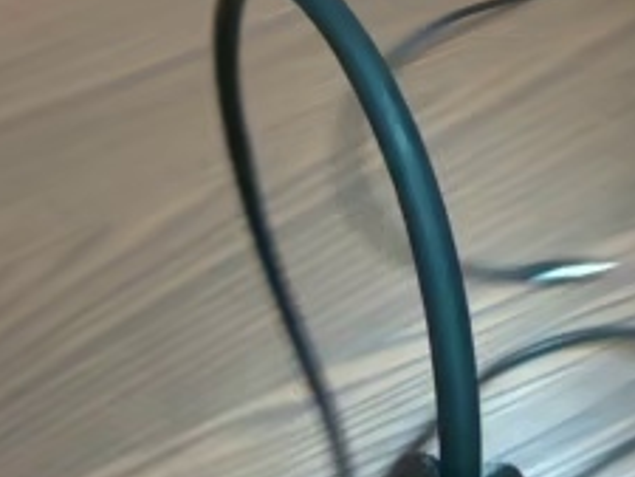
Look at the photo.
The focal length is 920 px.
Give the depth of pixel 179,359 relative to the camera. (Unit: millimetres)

approximately 448 millimetres

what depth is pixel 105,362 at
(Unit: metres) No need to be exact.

approximately 0.45 metres

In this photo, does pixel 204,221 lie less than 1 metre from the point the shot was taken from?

yep

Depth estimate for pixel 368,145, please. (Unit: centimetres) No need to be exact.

approximately 49 centimetres

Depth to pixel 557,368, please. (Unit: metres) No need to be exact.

approximately 0.42 metres

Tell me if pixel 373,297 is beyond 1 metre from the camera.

nope

